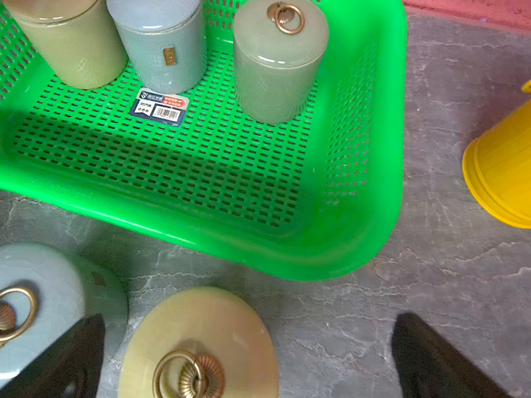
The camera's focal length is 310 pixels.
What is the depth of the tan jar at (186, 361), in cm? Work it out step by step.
Physical size ≈ 7.8 cm
Edges: (123, 361), (277, 361)
Size in the image = 277 - 123 = 154 px
Depth = focal length · physical size / size in the image = 310 · 7.8 / 154 = 15.7 cm
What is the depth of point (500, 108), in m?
0.336
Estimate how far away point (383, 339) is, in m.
0.240
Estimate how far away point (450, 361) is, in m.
0.072
